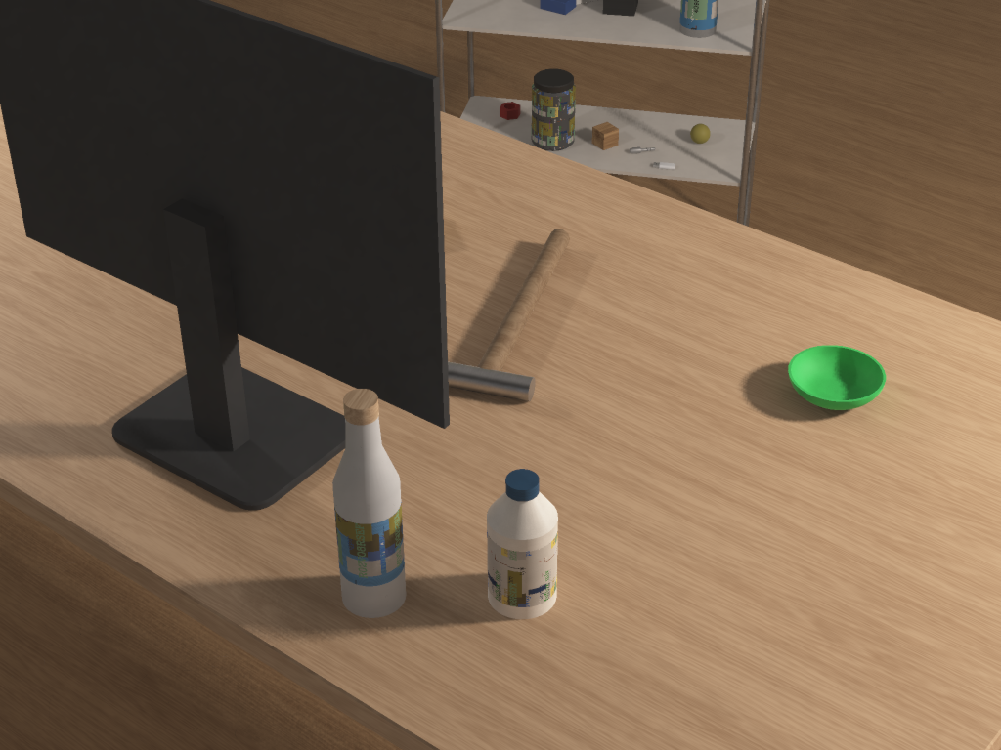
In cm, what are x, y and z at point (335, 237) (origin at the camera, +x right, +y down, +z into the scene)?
(-14.8, -12.3, 154.7)

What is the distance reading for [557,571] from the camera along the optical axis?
64.53 inches

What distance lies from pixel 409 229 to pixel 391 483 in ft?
0.738

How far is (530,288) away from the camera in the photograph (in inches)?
78.19

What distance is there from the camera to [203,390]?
175.0 centimetres

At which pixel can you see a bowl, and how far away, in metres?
(836,376), 1.881 metres

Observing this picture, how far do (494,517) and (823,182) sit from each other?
252.2 centimetres

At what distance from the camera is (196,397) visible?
5.789ft

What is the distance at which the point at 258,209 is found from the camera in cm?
159.4

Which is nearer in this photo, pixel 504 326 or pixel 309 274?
pixel 309 274

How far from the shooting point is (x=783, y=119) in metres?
4.131

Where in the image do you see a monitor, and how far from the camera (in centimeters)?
(239,216), 161.7 centimeters

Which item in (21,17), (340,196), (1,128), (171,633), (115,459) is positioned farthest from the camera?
(171,633)

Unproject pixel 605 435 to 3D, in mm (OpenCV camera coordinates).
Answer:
(110, 63, 1807)

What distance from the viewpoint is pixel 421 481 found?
174.7 centimetres

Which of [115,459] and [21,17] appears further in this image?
[115,459]

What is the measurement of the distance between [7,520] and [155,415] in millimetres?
1267

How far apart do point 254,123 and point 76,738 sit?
1.354 metres

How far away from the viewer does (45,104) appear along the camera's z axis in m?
1.720
